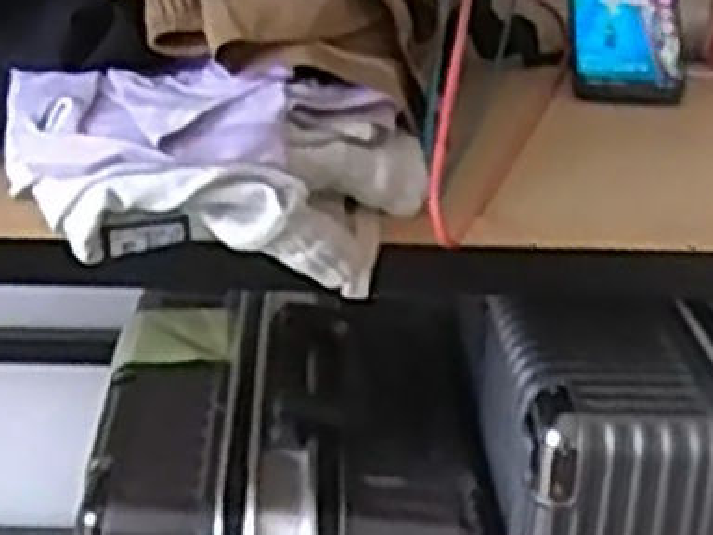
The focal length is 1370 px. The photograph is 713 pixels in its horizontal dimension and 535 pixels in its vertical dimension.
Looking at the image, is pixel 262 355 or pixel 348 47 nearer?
pixel 348 47

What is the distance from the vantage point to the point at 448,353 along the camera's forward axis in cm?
101.9

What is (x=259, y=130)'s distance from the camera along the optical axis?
69.7 cm

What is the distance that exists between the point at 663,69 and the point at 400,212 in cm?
33.4

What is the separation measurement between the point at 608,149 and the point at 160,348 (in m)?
0.343

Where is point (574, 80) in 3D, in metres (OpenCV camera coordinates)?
(0.153, -0.133, 0.986)

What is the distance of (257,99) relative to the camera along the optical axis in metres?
0.708

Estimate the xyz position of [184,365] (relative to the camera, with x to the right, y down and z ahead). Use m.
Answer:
(-0.121, 0.069, 0.968)

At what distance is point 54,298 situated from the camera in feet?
3.233

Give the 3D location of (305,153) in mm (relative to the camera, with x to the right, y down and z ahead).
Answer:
(-27, -60, 717)

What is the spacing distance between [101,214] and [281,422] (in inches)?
8.84

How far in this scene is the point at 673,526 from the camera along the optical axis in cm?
78.2

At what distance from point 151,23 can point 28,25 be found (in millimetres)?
99

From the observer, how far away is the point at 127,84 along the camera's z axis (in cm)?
74.2

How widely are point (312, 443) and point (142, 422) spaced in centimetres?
12.3

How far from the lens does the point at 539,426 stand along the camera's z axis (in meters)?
0.786

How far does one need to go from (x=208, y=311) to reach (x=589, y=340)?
29.5 centimetres

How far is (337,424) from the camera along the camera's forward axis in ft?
2.936

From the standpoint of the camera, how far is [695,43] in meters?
1.080
